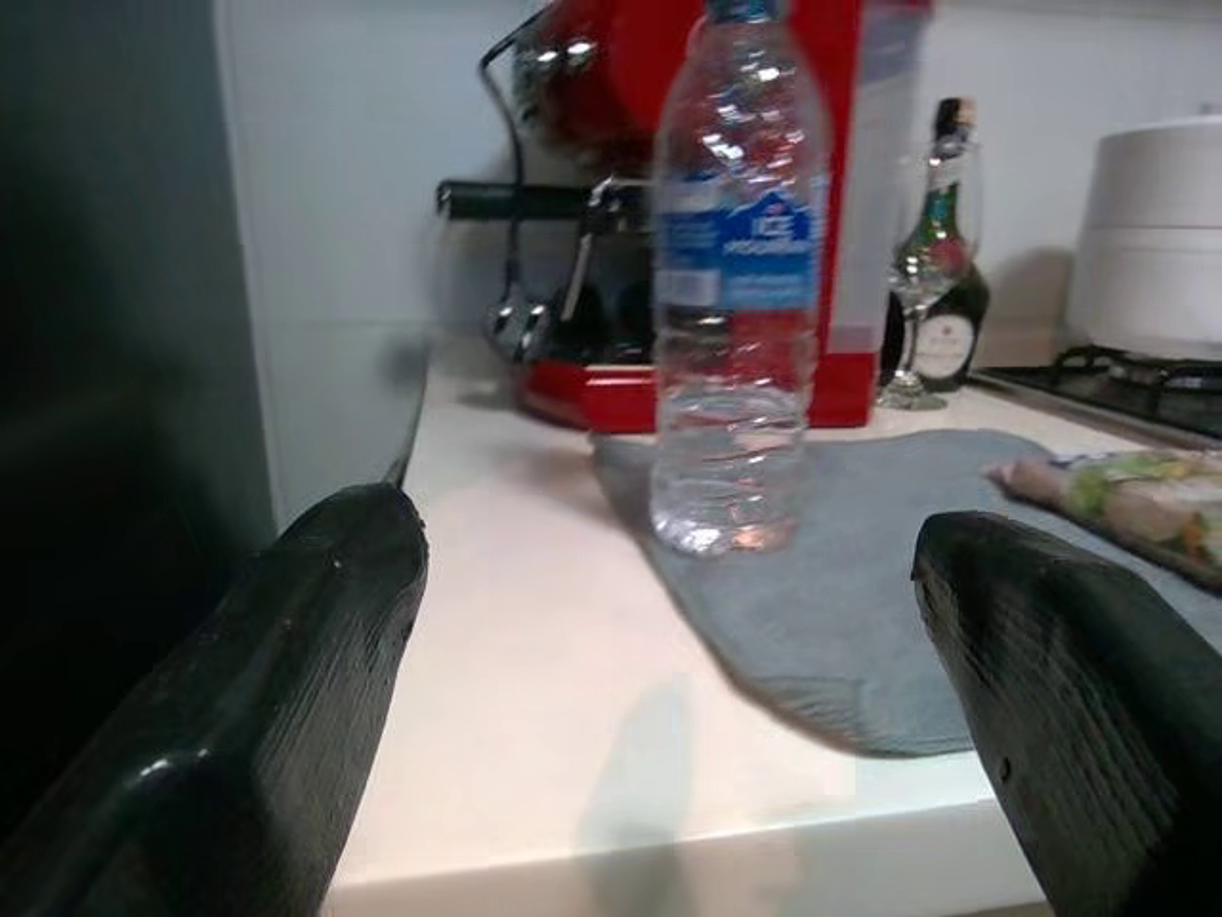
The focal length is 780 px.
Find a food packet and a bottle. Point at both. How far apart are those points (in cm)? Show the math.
Food packet: at (1152, 501), depth ~ 30.4 cm
Bottle: at (739, 157), depth ~ 25.8 cm
Offset in the image plane ~ 20.6 cm
Depth offset = 30.4 - 25.8 = 4.6 cm
Total distance = sqrt(offset in the image plane**2 + depth offset**2) = sqrt(20.6**2 + 4.6**2) = 21.1 cm
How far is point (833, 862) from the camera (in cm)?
17.3
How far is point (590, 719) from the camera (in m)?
0.205
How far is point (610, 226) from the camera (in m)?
0.487
